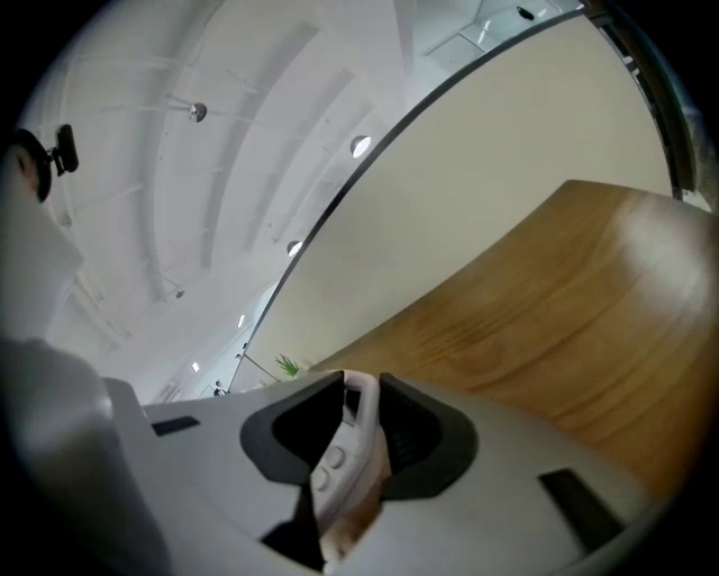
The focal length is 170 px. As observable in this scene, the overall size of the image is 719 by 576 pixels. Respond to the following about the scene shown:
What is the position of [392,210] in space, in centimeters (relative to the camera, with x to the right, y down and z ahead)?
(5.5, -13.1, 27.8)

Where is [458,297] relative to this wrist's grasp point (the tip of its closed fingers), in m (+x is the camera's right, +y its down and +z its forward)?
(0.165, -0.035, 0.144)

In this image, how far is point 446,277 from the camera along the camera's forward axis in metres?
0.312

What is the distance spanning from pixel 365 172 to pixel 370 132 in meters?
4.536

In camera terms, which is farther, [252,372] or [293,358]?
[252,372]

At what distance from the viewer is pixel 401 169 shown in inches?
9.46

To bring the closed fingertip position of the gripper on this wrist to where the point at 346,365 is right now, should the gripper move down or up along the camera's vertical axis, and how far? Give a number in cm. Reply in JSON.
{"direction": "down", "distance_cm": 13.9}

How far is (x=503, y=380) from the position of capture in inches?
4.58

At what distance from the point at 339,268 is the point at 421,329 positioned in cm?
20.5

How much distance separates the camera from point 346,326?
0.444 m

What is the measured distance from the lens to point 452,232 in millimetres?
270

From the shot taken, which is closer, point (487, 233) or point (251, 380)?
point (487, 233)

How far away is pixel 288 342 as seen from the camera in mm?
562

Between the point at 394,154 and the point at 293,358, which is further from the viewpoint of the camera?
the point at 293,358

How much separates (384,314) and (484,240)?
0.260 meters

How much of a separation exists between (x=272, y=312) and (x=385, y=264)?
1.286 ft

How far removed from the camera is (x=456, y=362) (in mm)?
175

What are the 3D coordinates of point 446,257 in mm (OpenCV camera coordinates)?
(160, -54, 294)

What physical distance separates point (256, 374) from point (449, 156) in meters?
1.208

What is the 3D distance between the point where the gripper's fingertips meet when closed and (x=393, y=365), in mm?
184

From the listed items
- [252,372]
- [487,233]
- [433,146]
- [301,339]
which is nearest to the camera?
[433,146]

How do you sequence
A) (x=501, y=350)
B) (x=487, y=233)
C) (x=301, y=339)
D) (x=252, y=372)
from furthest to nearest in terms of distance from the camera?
1. (x=252, y=372)
2. (x=301, y=339)
3. (x=487, y=233)
4. (x=501, y=350)

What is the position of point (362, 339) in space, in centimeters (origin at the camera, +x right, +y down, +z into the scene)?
(0.4, 13.8, 43.0)

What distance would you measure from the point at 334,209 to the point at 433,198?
17.7 cm

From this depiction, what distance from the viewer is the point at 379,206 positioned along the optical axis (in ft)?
0.918

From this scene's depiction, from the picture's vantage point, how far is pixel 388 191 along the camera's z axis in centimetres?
26.4

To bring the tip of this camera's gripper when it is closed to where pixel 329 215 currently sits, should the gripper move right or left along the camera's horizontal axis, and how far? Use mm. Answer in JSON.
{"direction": "left", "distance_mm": 53}
